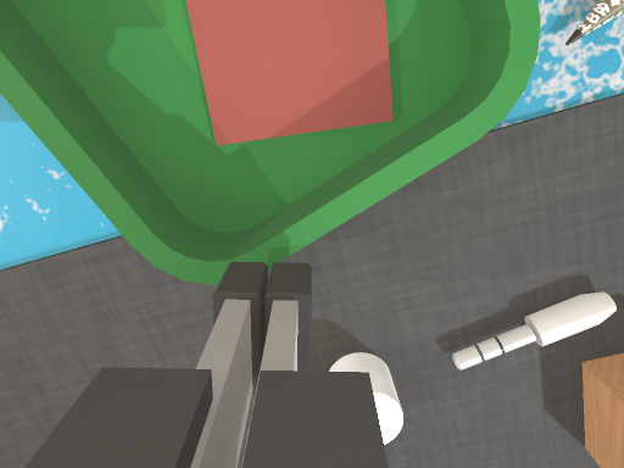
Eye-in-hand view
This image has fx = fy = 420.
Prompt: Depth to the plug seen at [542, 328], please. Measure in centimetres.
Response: About 14.5cm from the camera.

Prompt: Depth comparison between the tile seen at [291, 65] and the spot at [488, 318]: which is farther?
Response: The spot at [488, 318], it's more distant.

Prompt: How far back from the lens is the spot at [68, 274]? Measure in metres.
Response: 0.143m or so.

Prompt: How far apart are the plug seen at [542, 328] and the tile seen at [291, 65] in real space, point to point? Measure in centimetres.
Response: My estimate is 12.0cm.

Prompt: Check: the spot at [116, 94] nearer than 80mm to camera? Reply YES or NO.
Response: NO

